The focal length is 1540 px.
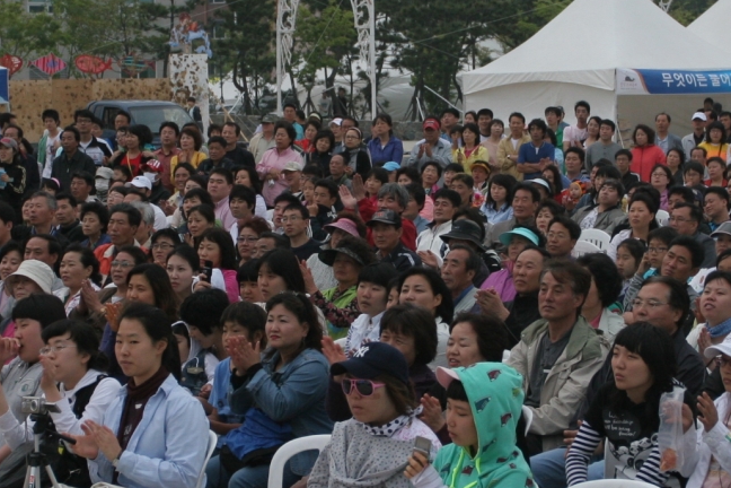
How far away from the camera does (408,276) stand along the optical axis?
6.74 m

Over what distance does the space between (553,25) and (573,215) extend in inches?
371

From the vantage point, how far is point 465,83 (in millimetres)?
20854

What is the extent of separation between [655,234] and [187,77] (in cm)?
2501

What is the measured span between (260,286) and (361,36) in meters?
19.7

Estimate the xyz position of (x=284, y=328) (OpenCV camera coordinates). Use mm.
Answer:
(-301, 314, 5748)

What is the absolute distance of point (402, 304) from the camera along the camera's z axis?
232 inches

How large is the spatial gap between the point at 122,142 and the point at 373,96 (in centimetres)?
920

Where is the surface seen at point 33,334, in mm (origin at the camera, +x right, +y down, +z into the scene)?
(-1353, 370, 6288)

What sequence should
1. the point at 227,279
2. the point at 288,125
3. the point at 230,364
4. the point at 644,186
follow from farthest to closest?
the point at 288,125 → the point at 644,186 → the point at 227,279 → the point at 230,364

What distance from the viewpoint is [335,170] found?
521 inches

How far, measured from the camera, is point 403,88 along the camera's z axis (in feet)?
145

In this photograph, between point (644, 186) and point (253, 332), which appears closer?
point (253, 332)

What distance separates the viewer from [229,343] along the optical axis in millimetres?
5806

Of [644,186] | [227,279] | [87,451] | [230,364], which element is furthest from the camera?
[644,186]

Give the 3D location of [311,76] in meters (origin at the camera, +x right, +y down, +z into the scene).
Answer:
(-1.40, -4.40, 40.40)

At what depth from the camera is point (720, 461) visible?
480 cm

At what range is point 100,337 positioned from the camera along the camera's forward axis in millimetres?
6546

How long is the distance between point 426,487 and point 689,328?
3210 millimetres

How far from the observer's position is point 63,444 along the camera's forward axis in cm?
532

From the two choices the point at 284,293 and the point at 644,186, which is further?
the point at 644,186

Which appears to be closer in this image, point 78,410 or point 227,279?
point 78,410

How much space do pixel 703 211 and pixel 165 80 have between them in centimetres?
2121
